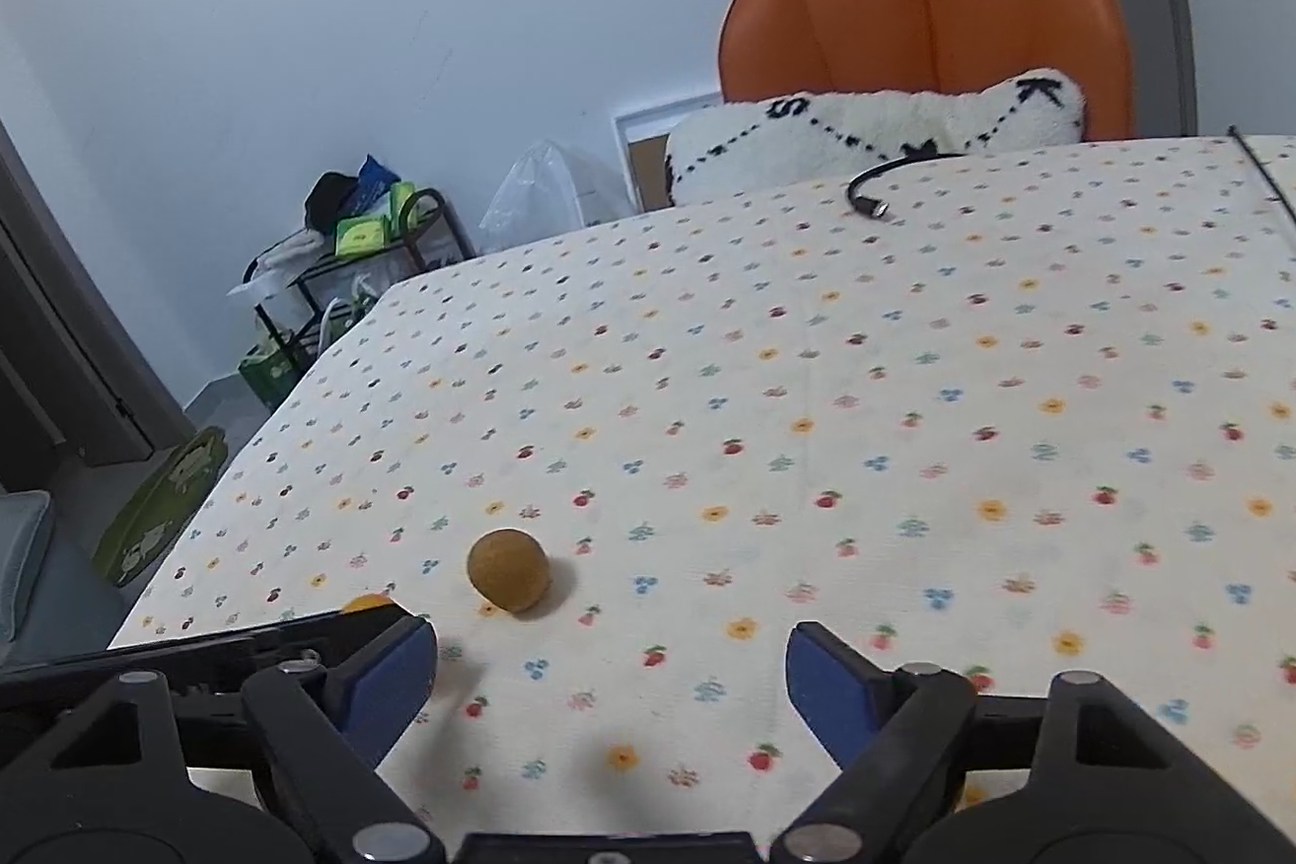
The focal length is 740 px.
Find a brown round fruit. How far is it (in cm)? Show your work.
Position in the image: (507, 571)
Edges: (487, 532), (532, 610)
Span in pixels = √((532 - 487)² + (610 - 532)²) = 90 px
Real span ≈ 2.9 cm
Distance from the camera = focal length · real span / span in pixels = 740 · 2.9 / 90 = 23.8 cm
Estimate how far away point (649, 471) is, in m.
0.265
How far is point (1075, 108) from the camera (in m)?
0.528
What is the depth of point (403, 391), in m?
0.389
